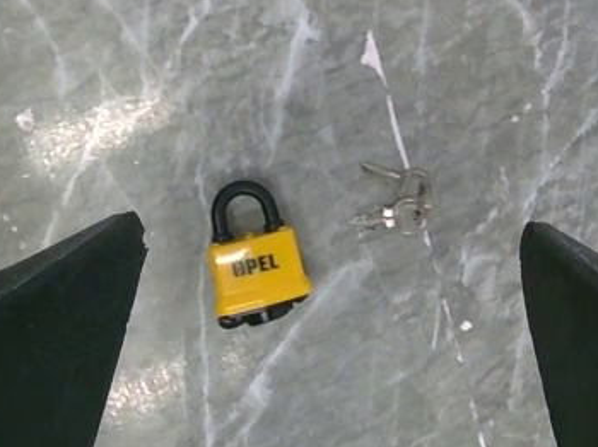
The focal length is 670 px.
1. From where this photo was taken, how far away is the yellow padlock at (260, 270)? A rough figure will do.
Roughly 33 centimeters.
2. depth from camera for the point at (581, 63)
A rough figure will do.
I'd say 37 centimeters.
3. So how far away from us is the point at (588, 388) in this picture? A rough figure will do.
I'd say 10 centimeters.
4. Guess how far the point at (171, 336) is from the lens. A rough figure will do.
Maybe 36 centimeters.
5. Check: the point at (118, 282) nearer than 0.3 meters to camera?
Yes.
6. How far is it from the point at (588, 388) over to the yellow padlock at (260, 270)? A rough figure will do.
Around 24 centimeters, point to point.
